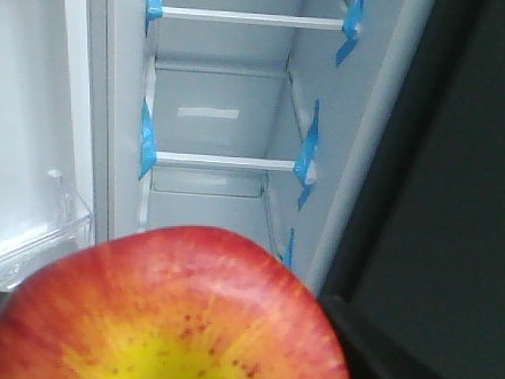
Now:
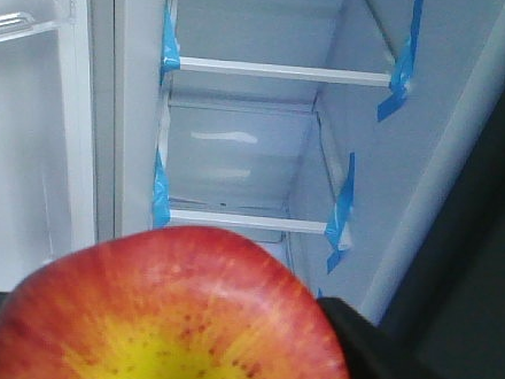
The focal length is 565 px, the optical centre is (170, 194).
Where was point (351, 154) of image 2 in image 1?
[316, 100]
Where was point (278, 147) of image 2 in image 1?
[255, 107]
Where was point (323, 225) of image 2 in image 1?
[292, 163]
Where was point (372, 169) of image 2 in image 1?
[332, 108]
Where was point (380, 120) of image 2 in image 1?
[338, 64]
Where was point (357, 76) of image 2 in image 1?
[314, 20]
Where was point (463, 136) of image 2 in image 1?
[399, 62]
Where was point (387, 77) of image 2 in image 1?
[341, 22]
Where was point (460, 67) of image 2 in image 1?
[395, 3]
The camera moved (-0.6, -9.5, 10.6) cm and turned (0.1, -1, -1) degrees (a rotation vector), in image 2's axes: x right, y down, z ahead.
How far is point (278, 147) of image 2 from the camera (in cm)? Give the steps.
Match in image 1: (255, 107)
Lens distortion: small
With the camera's turn undone = (255, 107) rotated by (-0.1, 1, 1) degrees = (267, 109)
Parallax in y = 109 - 147 = -38 px
Pixels from centre = 109 - 194 = -85 px
Depth = (focal length * move down - pixels from centre * move ahead) / parallax = (565 * (-9.5) - (-85) * 10.6) / (-38) = (-5367.5 - (-901)) / (-38) = -4466.5 / (-38) = 117.5 cm
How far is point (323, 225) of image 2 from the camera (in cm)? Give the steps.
Match in image 1: (292, 163)
Lens distortion: small
With the camera's turn undone = (292, 163) rotated by (-0.1, 1, 1) degrees = (303, 166)
Parallax in y = 166 - 225 = -59 px
Pixels from centre = 166 - 194 = -28 px
Depth = (focal length * move down - pixels from centre * move ahead) / parallax = (565 * (-9.5) - (-28) * 10.6) / (-59) = (-5367.5 - (-296.8)) / (-59) = -5070.7 / (-59) = 85.9 cm
